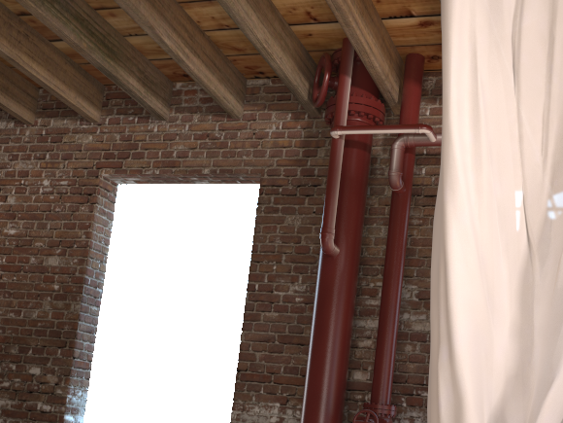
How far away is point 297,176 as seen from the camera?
230 inches

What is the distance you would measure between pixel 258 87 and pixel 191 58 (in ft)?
2.48

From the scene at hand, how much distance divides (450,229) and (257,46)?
367 cm

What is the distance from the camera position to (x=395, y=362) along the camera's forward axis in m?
5.20

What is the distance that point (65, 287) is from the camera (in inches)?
249

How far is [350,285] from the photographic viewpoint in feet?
17.1

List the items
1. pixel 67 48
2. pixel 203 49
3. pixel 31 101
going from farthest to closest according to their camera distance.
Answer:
pixel 31 101
pixel 67 48
pixel 203 49

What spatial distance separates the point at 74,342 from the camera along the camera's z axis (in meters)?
6.17

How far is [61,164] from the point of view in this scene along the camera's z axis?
665cm

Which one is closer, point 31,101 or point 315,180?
point 315,180

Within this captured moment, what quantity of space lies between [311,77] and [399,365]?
1.96 metres

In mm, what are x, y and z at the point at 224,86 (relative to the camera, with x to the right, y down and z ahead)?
(-373, -818, 5893)

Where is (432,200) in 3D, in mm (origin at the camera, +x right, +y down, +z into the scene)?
(951, -69, 5404)

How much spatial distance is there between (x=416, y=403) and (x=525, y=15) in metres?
3.72

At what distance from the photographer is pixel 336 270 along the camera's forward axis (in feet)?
17.0

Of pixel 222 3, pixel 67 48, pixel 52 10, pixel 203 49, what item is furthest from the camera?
pixel 67 48

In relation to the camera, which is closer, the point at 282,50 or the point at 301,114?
the point at 282,50

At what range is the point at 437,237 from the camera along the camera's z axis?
1.68 metres

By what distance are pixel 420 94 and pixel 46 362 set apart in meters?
3.22

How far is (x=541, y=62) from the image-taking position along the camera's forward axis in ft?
5.58

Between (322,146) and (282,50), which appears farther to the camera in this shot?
(322,146)

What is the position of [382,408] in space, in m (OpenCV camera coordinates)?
(0.59, 1.14, 4.86)

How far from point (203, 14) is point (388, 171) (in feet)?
4.86
